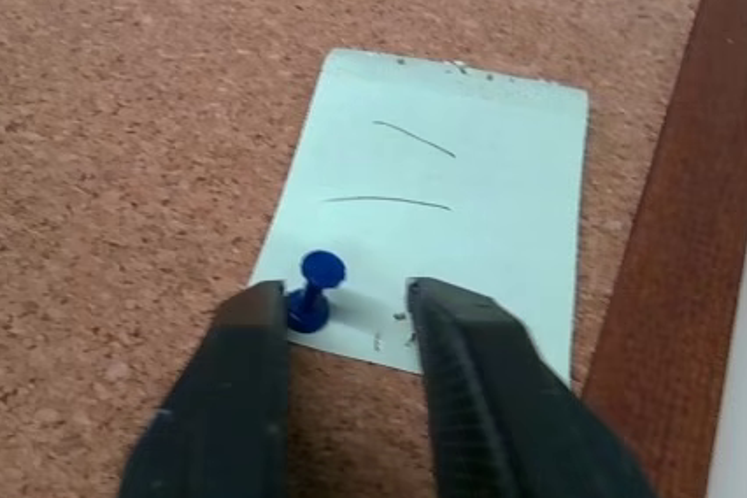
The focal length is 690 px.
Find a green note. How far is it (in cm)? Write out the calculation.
Position in the image: (463, 197)
Edges: (279, 198), (578, 235)
Size in the image = sqrt((578 - 279)^2 + (235 - 198)^2) = 301 px
Actual size: about 5.1 cm
Distance = focal length * actual size / size in the image = 690 * 5.1 / 301 = 11.7 cm
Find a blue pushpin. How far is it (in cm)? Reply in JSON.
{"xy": [320, 286], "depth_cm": 9.8}
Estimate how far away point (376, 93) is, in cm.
13.6
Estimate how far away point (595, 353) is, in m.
0.102
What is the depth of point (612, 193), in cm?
12.4
